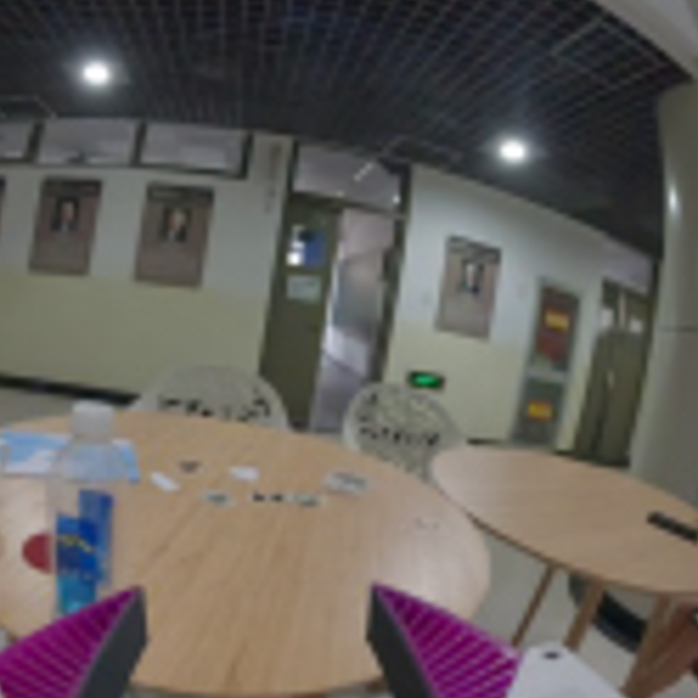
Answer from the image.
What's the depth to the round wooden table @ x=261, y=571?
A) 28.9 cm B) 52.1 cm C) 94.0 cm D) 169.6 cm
B
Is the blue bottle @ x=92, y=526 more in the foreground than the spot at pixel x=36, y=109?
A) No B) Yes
B
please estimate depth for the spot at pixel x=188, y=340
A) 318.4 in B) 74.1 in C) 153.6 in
C
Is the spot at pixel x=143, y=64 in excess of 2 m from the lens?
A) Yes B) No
A
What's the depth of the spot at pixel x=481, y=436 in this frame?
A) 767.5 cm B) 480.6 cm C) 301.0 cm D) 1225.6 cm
B
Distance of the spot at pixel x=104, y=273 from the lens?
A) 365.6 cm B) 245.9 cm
A
